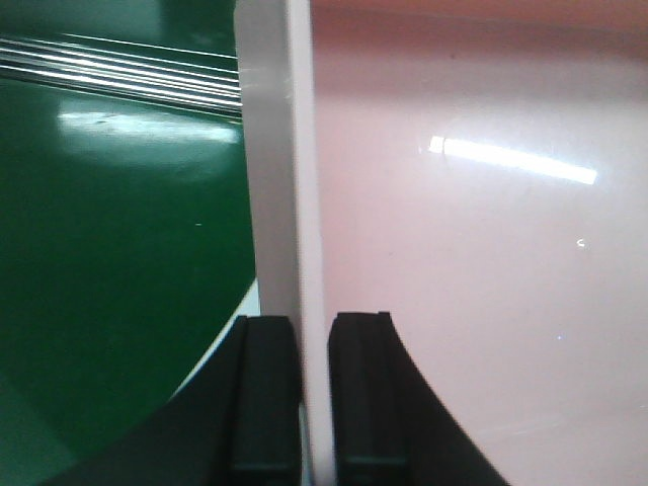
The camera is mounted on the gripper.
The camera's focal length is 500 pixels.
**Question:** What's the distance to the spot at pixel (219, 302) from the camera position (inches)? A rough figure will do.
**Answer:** About 19 inches.

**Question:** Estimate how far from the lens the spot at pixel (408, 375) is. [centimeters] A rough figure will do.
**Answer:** About 9 centimeters.

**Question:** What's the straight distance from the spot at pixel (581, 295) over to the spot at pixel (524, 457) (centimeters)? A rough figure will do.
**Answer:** About 8 centimeters.

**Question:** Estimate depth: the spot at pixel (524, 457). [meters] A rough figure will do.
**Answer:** About 0.22 meters.

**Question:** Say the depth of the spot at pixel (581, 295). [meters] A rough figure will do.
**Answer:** About 0.24 meters.

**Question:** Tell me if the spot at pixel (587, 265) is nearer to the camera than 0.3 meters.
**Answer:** Yep.

